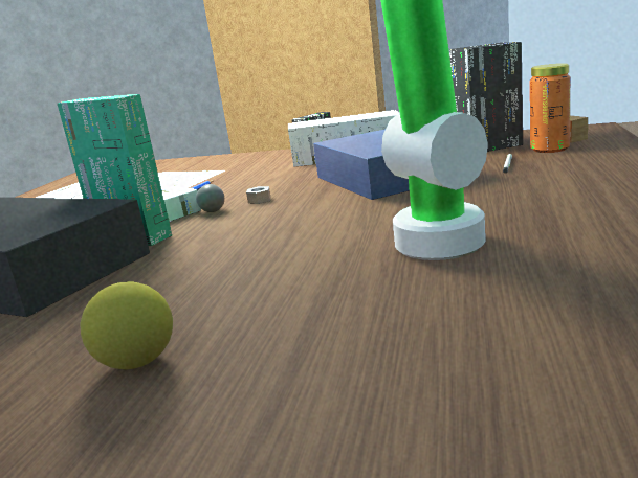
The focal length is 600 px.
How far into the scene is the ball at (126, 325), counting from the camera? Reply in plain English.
Maybe 42.6 centimetres.

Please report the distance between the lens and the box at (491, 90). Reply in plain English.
The camera is 98.1 centimetres from the box at (491, 90).

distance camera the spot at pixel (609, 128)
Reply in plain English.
It's about 107.0 centimetres away.

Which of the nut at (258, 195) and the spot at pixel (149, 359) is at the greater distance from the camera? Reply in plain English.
The nut at (258, 195) is the more distant one.

